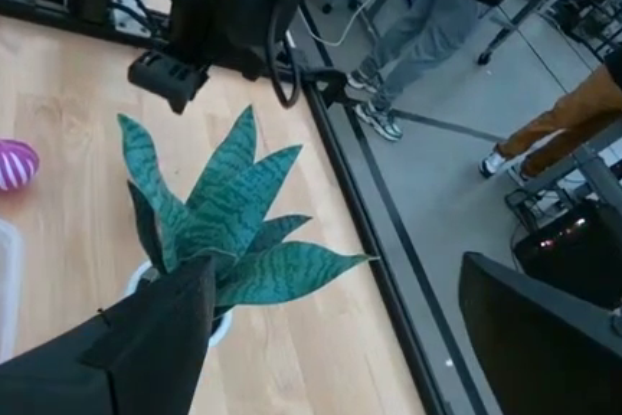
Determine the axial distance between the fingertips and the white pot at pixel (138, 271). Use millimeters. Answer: approximately 272 mm
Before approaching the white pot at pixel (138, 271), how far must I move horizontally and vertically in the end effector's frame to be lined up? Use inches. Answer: 5.9 in left / 6.2 in down
